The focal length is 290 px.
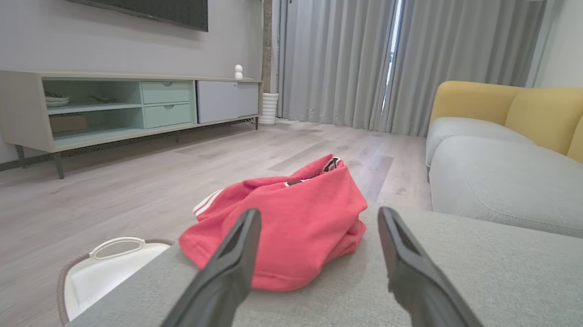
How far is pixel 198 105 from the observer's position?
228.1 centimetres

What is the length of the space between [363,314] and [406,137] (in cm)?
339.3

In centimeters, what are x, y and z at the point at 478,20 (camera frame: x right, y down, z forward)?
(197.9, -152.8, 305.5)

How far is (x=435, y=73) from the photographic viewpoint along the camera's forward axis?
3304 mm

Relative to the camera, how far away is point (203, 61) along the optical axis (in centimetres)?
278.4

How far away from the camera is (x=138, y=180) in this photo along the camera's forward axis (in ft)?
5.19

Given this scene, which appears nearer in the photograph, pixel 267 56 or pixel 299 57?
pixel 267 56

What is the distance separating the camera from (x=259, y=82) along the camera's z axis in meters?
3.02

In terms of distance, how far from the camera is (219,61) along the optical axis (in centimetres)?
299.5

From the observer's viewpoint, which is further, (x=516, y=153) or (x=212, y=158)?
(x=212, y=158)

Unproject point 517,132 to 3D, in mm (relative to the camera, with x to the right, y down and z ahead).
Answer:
(1646, -233, 2003)

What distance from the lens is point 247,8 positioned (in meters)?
3.27

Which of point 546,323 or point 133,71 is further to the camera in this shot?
point 133,71

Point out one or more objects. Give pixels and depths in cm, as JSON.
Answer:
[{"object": "TV cabinet", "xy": [113, 105], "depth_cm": 175.8}]

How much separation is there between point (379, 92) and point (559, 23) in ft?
5.84

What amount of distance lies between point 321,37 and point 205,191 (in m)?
2.93

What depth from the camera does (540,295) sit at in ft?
0.84

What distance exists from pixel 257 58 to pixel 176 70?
1.28 metres
